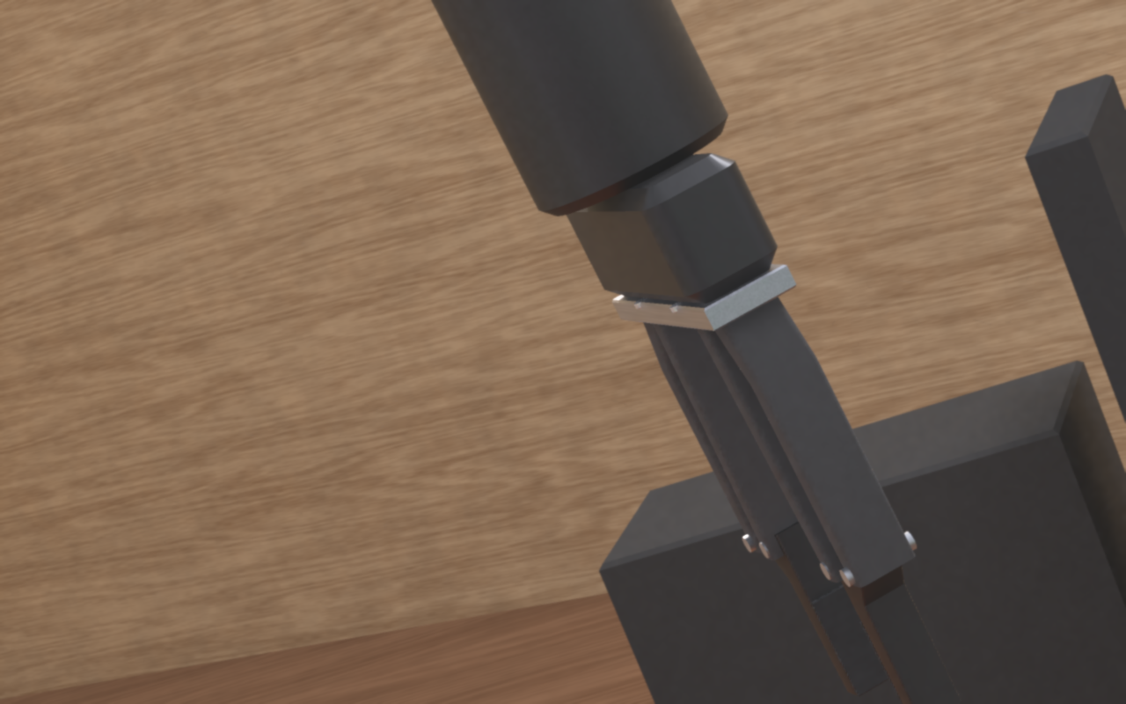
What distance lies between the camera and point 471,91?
142.53 inches

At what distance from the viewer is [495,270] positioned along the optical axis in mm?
3706

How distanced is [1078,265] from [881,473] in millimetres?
289

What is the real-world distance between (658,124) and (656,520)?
6.207ft

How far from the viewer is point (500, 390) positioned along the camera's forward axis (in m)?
3.774

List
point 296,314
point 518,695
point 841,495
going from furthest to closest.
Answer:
1. point 296,314
2. point 518,695
3. point 841,495

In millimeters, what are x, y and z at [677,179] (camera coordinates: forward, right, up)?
(737, 27, 40)

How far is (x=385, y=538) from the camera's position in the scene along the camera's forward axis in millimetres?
3966

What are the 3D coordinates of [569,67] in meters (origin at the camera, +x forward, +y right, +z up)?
(0.747, 0.002, 0.067)

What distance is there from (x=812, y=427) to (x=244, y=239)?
3181 millimetres

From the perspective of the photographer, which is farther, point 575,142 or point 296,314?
point 296,314

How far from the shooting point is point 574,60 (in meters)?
0.747

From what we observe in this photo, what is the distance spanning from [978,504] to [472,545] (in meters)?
1.492

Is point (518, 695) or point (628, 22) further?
point (518, 695)

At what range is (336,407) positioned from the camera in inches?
154.40

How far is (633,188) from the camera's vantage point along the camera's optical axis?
751mm

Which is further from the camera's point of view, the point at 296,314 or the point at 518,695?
the point at 296,314

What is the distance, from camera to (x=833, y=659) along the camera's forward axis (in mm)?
821

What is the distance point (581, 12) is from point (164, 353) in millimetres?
3332

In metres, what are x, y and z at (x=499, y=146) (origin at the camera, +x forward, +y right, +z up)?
(3.631, -0.073, 0.234)

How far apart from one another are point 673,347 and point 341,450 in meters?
3.164

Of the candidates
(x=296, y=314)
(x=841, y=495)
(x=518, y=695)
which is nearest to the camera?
(x=841, y=495)

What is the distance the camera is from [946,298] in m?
3.402
